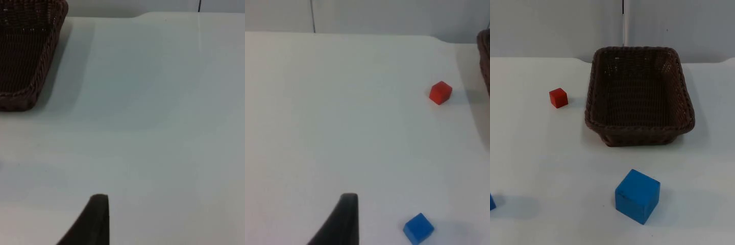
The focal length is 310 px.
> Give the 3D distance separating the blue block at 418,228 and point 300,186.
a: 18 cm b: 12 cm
a
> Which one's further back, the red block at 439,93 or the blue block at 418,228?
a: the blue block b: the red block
b
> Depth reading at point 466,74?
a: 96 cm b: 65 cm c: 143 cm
b
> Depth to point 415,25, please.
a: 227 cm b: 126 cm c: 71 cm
c
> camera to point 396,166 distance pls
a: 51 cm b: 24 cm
a
